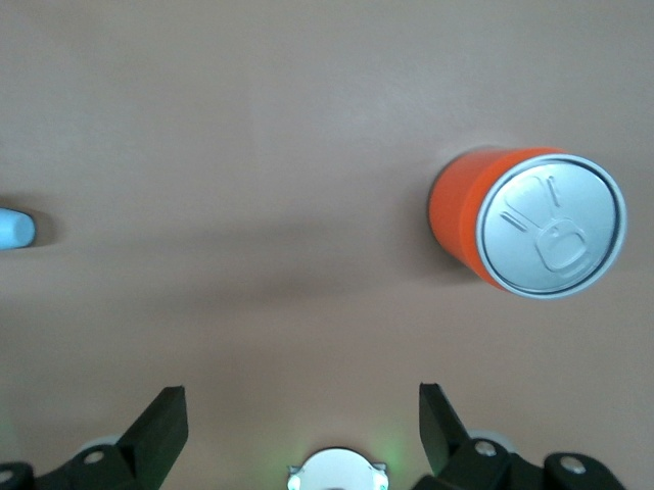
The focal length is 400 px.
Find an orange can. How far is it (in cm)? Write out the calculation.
Position in the image: (532, 218)
Endpoints: (527, 148), (527, 296)
Span in pixels = 296 - 148 = 148 px
Physical span ~ 16.5 cm
Distance = focal length * physical span / span in pixels = 400 * 16.5 / 148 = 44.6 cm
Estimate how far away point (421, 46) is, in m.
0.57
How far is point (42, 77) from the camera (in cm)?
59.4
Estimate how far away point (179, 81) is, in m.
0.59
